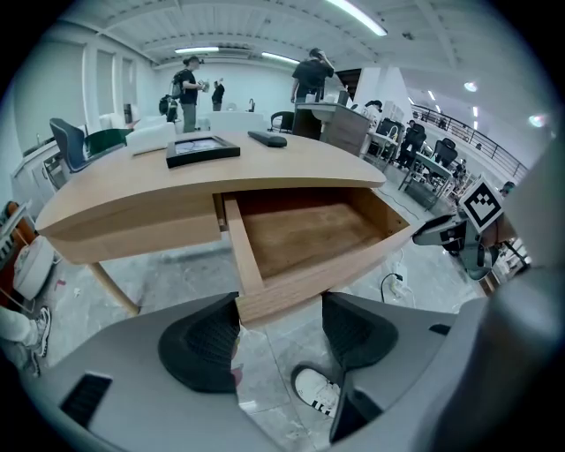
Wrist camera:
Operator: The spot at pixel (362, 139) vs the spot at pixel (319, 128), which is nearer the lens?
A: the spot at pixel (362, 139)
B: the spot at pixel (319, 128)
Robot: A
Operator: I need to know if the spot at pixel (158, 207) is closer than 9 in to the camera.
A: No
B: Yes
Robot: B
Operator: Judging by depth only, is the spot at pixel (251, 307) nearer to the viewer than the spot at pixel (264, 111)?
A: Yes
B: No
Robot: A
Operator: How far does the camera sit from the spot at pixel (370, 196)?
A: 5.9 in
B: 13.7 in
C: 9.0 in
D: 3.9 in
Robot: C
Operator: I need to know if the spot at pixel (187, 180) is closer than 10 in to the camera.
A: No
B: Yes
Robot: B
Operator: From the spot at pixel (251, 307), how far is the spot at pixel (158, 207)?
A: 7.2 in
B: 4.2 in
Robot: A
